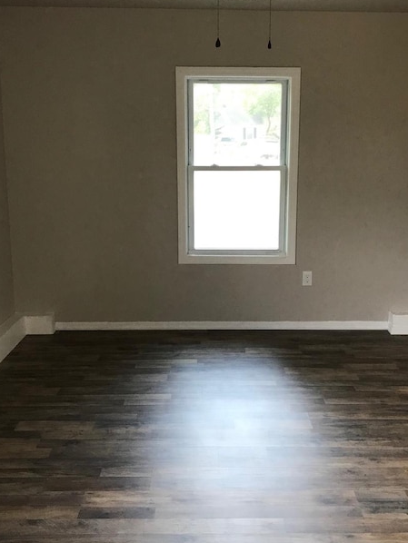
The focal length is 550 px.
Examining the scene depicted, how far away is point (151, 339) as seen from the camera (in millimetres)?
4284

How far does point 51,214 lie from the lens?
4.32 m

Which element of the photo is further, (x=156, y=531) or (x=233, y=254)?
(x=233, y=254)

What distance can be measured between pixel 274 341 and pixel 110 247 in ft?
4.90

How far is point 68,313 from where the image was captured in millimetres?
4482

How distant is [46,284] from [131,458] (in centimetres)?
213

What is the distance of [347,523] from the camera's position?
217 cm

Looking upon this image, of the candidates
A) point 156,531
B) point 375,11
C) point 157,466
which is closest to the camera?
point 156,531

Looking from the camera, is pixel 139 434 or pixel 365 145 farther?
pixel 365 145

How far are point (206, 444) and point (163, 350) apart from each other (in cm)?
133

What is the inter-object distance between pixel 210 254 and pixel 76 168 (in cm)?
124

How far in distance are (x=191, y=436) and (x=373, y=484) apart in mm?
924

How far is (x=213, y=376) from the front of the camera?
140 inches

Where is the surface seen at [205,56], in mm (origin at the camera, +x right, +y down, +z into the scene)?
(15, -1613, 4079)

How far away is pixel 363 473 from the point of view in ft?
8.20

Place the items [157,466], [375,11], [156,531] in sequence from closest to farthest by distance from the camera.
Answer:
[156,531] → [157,466] → [375,11]

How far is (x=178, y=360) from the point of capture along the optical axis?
3832 mm

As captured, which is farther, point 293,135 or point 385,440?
point 293,135

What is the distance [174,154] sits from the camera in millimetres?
4221

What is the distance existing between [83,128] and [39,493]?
2729 mm

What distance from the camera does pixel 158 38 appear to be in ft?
13.3

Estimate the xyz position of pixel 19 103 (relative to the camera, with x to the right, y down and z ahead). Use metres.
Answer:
(-1.39, -1.27, 4.15)

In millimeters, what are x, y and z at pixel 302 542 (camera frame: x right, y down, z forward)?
(373, 1028, 2075)
